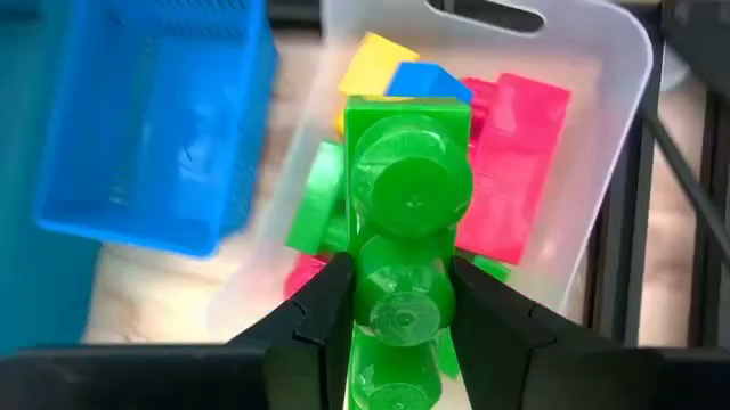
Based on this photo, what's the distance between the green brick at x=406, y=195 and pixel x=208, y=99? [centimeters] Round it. roughly 21 centimetres
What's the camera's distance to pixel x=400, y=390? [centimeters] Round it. roughly 9 centimetres
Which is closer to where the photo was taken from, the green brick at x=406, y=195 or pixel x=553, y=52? the green brick at x=406, y=195
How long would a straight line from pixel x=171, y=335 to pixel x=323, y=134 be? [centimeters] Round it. roughly 17 centimetres
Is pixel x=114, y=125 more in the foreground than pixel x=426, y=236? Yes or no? no
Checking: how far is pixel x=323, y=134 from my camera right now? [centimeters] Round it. roughly 24 centimetres
